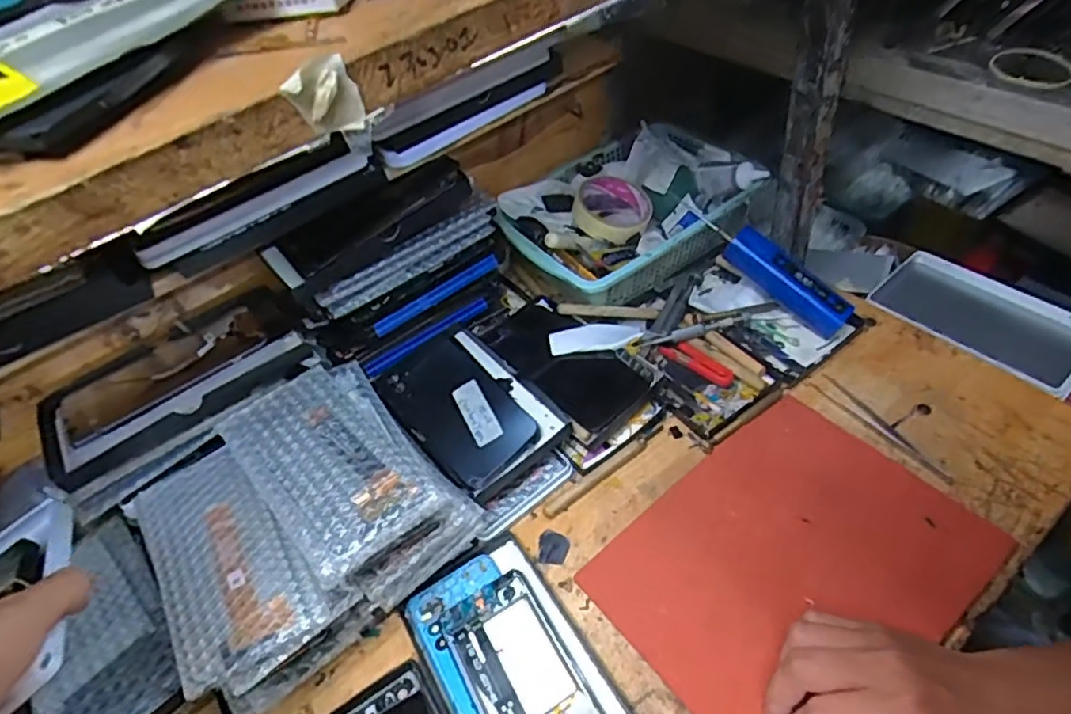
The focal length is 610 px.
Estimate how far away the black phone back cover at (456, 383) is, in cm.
55.6
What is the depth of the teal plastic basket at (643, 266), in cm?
69.6
